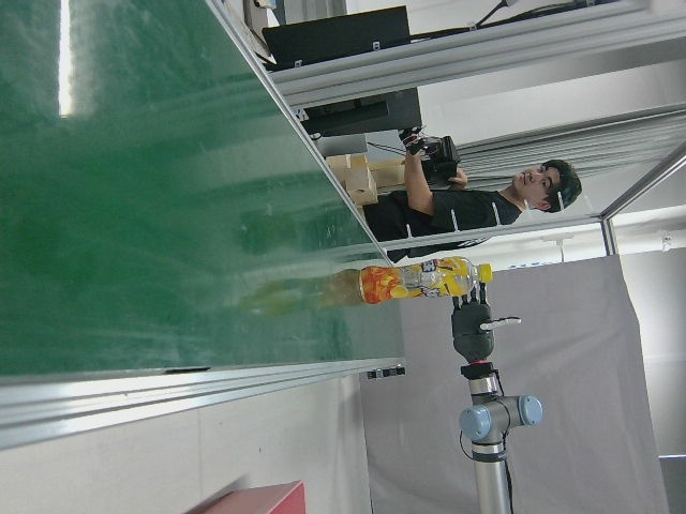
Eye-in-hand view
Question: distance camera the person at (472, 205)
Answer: 6.3 feet.

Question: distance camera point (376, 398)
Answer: 5.7 feet.

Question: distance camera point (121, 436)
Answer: 1.6 feet.

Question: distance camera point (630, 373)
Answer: 5.1 feet.

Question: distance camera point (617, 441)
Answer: 5.1 feet.

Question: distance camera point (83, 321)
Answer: 0.6 feet.

